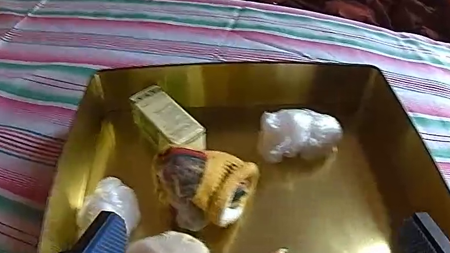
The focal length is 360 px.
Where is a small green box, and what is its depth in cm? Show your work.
Location: (166, 119)
Edge pixels: (150, 140), (183, 108)
Span in the image = √((183 - 150)² + (140 - 108)²) = 46 px
True span ≈ 3.9 cm
Depth = focal length · true span / span in the image = 360 · 3.9 / 46 = 30.5 cm
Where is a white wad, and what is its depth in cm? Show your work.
Location: (299, 133)
Edge pixels: (258, 137), (343, 132)
Span in the image = √((343 - 258)² + (137 - 132)²) = 85 px
True span ≈ 7.5 cm
Depth = focal length · true span / span in the image = 360 · 7.5 / 85 = 31.8 cm
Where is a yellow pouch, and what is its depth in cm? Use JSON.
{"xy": [207, 183], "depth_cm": 23.4}
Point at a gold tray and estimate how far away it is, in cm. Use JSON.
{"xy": [385, 123], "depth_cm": 32.0}
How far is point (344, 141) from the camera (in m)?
0.333
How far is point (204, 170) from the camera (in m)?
0.237
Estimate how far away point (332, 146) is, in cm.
30.8
